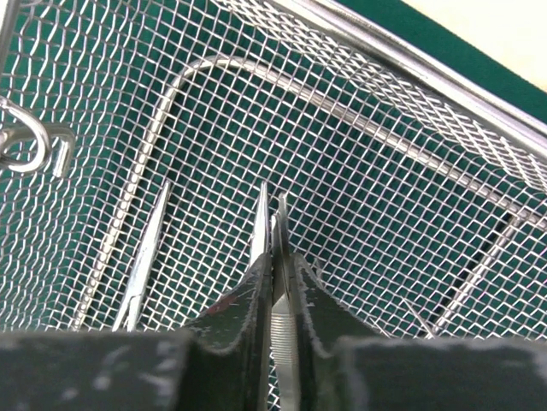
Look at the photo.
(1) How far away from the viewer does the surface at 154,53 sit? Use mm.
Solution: Around 150 millimeters.
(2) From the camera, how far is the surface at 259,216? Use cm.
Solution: Around 15.6 centimeters.
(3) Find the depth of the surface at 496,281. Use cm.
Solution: Around 16.3 centimeters.
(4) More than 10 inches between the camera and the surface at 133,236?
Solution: No.
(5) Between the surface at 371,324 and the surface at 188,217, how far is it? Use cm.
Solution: Around 9.9 centimeters.
